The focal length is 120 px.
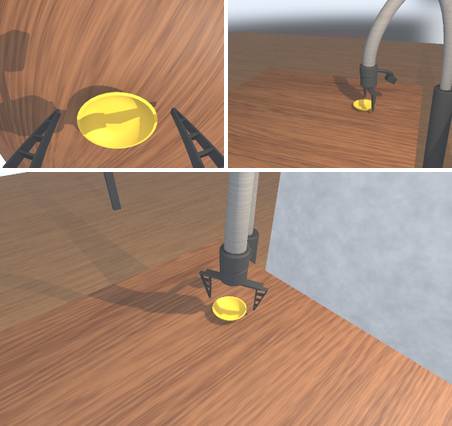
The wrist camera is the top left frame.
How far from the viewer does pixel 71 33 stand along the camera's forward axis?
0.093 m

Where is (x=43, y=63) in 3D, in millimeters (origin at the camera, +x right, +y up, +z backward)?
(-68, 21, -106)

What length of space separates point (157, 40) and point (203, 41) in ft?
0.163

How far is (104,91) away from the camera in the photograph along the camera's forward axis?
11.8 cm

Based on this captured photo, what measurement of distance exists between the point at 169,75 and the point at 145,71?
25 mm

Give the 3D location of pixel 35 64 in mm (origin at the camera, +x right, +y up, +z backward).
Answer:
(-80, 20, -107)

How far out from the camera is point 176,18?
83mm

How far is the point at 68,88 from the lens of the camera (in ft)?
0.386

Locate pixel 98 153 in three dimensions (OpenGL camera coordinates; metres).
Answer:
(-0.023, -0.114, -0.173)

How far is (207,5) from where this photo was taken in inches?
2.82

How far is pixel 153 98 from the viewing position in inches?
4.72

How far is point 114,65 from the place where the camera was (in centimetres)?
10.6

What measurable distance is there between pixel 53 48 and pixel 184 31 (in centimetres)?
12.0

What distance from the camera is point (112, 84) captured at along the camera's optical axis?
0.114 metres

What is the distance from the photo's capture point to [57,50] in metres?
0.100
